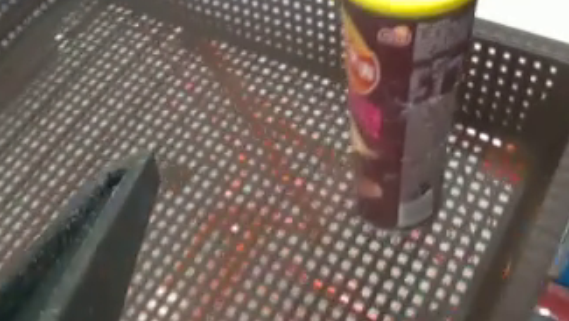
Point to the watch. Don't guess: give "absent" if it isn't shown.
absent
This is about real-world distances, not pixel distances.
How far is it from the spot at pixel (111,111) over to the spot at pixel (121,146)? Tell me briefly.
It's about 0.040 m.
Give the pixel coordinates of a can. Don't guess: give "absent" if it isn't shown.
(408,79)
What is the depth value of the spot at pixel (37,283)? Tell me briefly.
Looks like 0.093 m.
